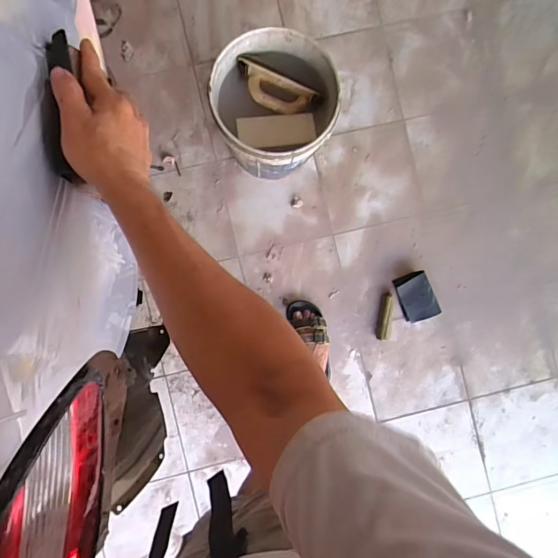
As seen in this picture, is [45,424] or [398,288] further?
[398,288]

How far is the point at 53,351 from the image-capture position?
0.365 metres

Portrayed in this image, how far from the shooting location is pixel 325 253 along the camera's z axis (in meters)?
1.272

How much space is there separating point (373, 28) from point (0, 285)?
1.325 m

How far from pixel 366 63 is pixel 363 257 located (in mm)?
592

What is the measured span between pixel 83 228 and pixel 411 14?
1.291 metres

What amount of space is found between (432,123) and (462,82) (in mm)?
153

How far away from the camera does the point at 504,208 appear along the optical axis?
1.285 metres

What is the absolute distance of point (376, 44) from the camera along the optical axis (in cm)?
128.5

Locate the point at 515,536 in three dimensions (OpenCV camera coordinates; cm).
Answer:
(74.1, 80.8, 132.0)

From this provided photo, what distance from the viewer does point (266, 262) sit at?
126.4 centimetres

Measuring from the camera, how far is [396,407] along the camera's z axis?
1.270 meters

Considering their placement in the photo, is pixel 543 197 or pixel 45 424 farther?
pixel 543 197

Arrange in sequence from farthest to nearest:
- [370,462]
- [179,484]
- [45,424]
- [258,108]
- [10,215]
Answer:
1. [179,484]
2. [258,108]
3. [45,424]
4. [10,215]
5. [370,462]

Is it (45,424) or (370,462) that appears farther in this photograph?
(45,424)

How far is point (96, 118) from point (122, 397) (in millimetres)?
600

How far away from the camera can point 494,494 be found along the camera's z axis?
50.92 inches

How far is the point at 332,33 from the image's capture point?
1.265 m

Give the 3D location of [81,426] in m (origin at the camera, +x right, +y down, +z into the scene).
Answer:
(-0.209, 0.156, 0.445)

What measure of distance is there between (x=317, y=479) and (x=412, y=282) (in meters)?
1.088

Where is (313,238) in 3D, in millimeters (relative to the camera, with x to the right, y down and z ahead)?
(105, -123, 1279)

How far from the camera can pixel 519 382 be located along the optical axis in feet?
4.216

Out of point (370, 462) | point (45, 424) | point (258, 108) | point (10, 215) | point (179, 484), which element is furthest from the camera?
point (179, 484)
